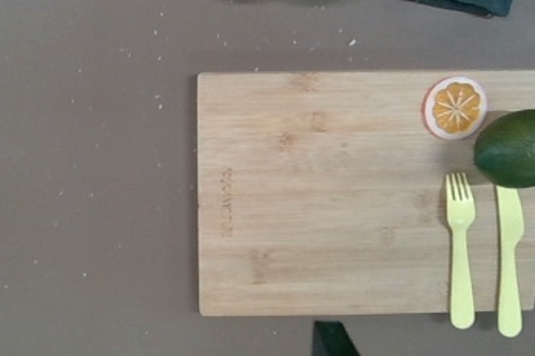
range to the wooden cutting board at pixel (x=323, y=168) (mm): 550
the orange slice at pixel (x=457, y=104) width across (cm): 5.5
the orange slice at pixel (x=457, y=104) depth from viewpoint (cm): 53.3
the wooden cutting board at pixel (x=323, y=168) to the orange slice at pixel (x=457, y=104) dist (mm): 132
